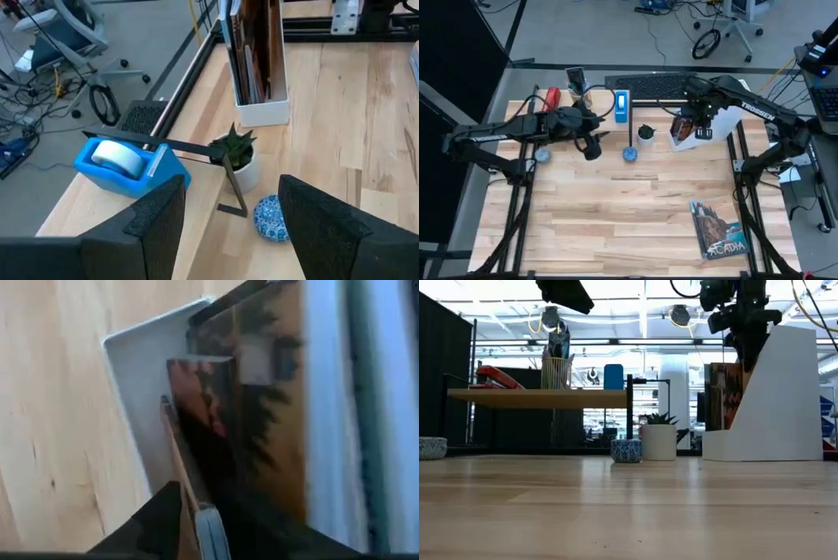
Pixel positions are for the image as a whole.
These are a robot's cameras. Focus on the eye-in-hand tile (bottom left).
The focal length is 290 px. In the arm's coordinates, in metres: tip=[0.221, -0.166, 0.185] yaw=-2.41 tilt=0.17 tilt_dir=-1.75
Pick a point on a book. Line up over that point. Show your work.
Book: at (192, 480)
Spot straight below the gripper: (199, 491)
Gap right in the picture ≈ -0.002 m
Gap up in the picture ≈ 0.003 m
Picture right, in the arm's axes = (cos(yaw), sin(yaw)) = (cos(-2.41), sin(-2.41)) = (-0.744, -0.668)
Picture up, in the arm's axes = (-sin(yaw), cos(yaw)) = (0.668, -0.744)
Move = gap right · picture right + gap up · picture up = -0.002 · (-0.744, -0.668) + 0.003 · (0.668, -0.744) = (0.003, -0.001) m
Target = tip + move = (0.221, -0.166) + (0.003, -0.001) = (0.224, -0.167) m
Length of the move = √(0.003² + (-0.001)²) = 0.003 m
Lined up to begin with (within 0.02 m)? 0.003 < 0.02, so yes
